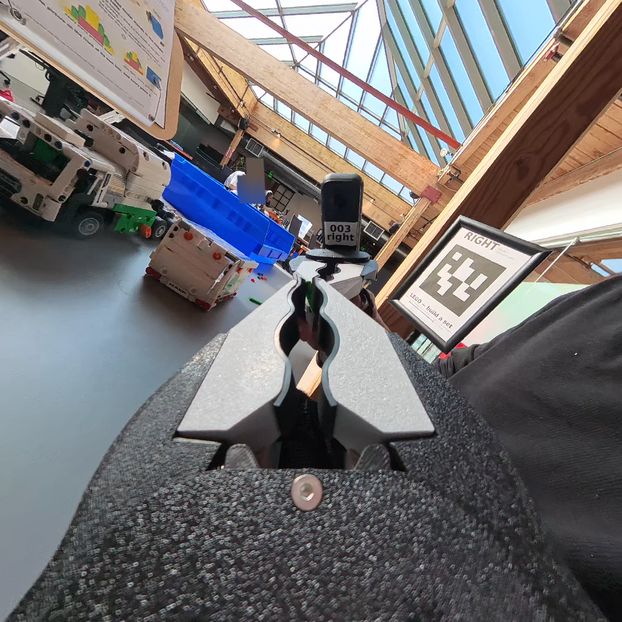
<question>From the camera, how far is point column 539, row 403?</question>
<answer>I'd say 239 millimeters.</answer>
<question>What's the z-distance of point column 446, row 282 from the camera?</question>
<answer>Roughly 702 millimeters.</answer>
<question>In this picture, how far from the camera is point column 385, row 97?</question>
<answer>It's 4699 millimeters away.</answer>
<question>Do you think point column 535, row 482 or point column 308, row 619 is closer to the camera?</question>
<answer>Looks like point column 308, row 619.</answer>
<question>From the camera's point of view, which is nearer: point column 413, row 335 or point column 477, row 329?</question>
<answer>It looks like point column 413, row 335 is nearer.</answer>
